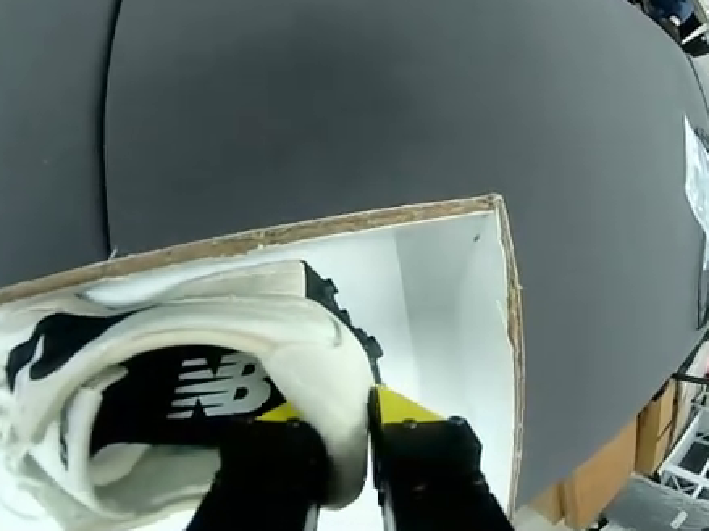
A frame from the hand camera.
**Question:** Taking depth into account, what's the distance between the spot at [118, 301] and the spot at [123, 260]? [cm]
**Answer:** 1.8 cm.

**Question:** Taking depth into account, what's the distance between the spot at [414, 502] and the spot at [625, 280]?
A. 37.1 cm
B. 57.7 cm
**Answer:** A.

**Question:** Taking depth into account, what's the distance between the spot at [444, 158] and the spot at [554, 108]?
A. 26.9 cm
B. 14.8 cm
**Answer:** B.

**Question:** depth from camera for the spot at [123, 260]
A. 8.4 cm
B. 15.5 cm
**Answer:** A.

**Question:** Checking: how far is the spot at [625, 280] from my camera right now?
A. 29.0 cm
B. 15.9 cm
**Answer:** A.

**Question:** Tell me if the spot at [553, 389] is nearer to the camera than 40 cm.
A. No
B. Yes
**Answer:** B.

